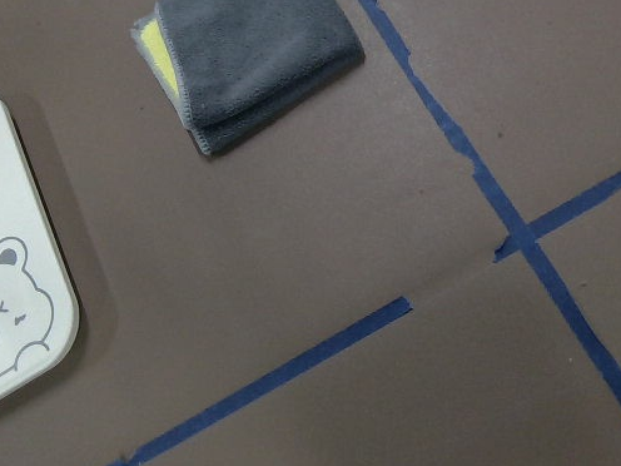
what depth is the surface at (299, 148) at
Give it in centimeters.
approx. 36.3 cm
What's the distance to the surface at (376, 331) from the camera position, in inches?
approx. 12.7 in
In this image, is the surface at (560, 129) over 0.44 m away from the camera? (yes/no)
no
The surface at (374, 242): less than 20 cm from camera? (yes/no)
no
